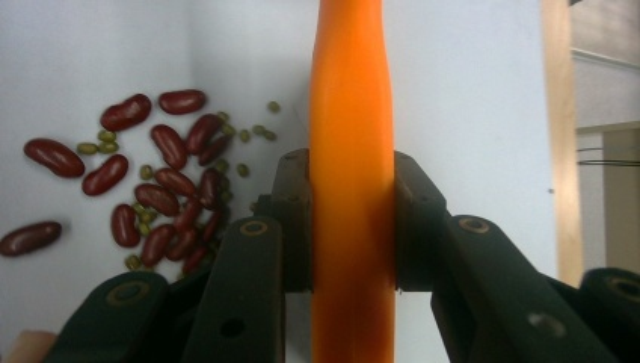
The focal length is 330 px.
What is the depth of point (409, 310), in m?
0.18
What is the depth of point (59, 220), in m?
0.10
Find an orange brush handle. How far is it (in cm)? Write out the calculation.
Pixel: (349, 102)
Endpoints: (311, 181), (393, 180)
Span in pixels = √((393 - 311)² + (181 - 180)²) = 82 px
Actual span ≈ 1.7 cm
Depth = focal length × actual span / span in pixels = 330 × 1.7 / 82 = 6.8 cm
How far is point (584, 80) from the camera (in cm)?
183.0
